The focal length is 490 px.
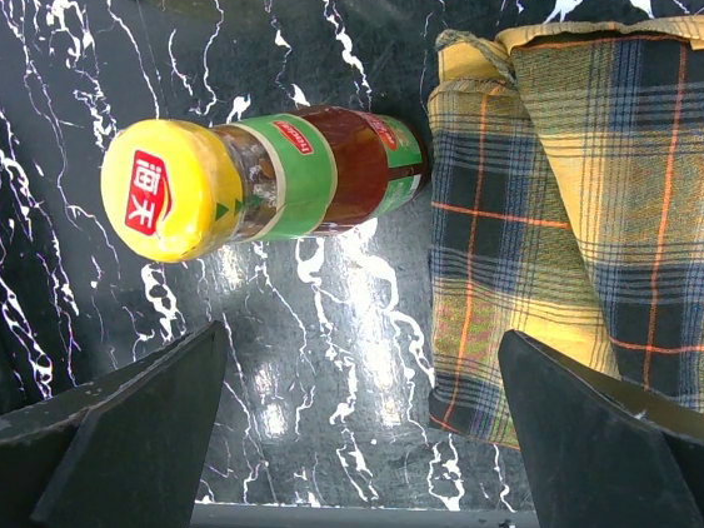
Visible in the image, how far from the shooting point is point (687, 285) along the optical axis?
0.209 m

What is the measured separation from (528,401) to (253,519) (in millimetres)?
343

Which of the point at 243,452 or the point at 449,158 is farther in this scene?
the point at 243,452

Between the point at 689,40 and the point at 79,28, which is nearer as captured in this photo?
the point at 689,40

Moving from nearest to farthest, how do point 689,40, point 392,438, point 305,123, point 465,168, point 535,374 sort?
point 535,374
point 305,123
point 689,40
point 465,168
point 392,438

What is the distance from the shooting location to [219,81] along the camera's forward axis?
0.311 m

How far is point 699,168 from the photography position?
0.195m

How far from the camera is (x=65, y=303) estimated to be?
403 millimetres

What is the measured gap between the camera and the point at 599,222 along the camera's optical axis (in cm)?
21.0

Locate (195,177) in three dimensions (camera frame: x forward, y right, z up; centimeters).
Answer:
(10.8, -3.4, 1.9)

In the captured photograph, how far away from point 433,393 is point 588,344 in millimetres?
87

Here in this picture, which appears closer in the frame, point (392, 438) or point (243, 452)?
point (392, 438)

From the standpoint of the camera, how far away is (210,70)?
0.311m

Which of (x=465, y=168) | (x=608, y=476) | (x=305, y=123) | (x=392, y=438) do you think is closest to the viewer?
(x=608, y=476)

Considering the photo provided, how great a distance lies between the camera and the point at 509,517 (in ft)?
1.044

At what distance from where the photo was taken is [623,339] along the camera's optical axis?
0.726 ft

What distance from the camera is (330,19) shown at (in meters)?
0.278

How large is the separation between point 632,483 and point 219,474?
1.224ft

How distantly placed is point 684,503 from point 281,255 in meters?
0.278

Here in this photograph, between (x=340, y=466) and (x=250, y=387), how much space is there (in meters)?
0.086

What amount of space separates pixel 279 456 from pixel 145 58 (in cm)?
29.2

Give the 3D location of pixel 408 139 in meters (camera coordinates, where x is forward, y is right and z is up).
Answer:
(0.248, 0.028, 0.063)

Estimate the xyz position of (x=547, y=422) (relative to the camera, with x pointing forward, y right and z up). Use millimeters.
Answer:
(110, 45, -36)
